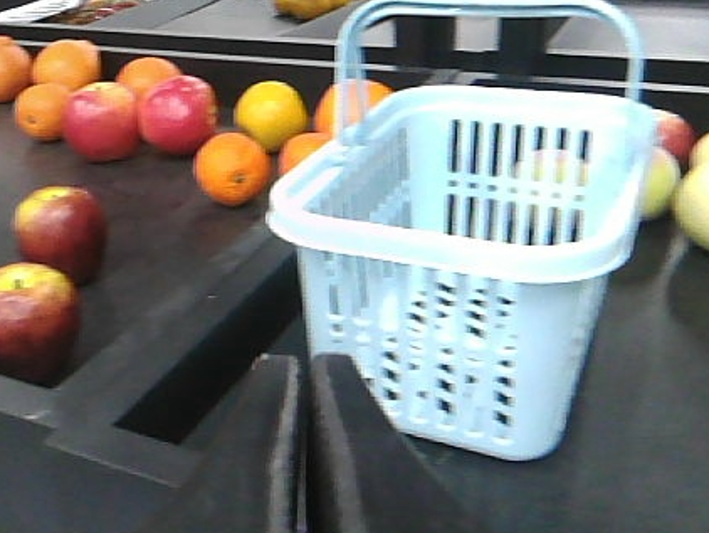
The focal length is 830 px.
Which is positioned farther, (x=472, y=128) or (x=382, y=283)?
(x=472, y=128)

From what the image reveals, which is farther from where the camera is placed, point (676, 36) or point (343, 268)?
point (676, 36)

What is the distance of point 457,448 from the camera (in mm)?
522

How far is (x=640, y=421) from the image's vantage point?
0.55 m

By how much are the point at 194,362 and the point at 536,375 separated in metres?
0.20

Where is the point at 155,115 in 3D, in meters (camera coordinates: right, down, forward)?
(-0.231, -0.175, 0.942)

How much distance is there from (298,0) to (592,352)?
3.911 ft

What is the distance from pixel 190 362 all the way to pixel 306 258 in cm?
9.6

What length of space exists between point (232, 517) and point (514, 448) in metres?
0.44

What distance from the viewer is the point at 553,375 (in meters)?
0.47

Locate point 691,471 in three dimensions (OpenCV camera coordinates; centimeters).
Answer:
(19.2, 11.7, 50.4)

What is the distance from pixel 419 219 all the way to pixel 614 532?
0.31 meters

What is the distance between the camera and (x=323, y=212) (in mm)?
543

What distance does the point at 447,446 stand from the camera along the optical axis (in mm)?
524

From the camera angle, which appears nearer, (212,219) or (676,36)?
(212,219)

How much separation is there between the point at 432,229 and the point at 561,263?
30.5 cm

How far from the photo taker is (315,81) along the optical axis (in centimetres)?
109.5

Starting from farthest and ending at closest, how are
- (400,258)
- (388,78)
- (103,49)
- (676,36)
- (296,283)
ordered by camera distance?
(676,36) → (103,49) → (388,78) → (296,283) → (400,258)

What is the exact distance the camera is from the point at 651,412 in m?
0.55

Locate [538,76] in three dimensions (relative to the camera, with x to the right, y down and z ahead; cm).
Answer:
(22.8, -23.7, 104.1)

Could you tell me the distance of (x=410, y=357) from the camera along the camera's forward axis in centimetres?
49.2

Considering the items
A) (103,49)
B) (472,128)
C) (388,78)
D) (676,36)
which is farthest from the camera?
(676,36)

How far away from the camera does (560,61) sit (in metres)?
1.05
